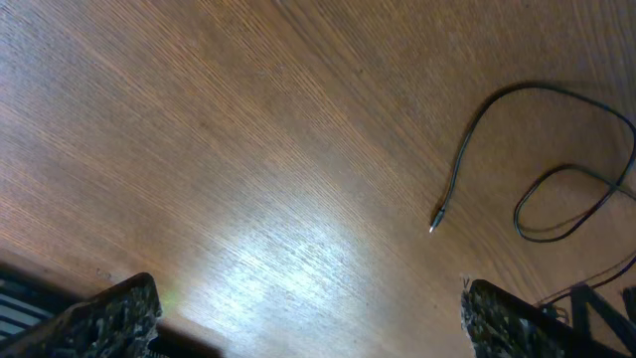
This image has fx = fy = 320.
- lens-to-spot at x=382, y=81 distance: 24 cm
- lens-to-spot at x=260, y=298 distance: 35 cm
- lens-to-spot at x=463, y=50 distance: 24 cm
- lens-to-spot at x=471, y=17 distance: 23 cm
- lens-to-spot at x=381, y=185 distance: 29 cm
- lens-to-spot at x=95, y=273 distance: 30 cm
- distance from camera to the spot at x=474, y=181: 31 cm
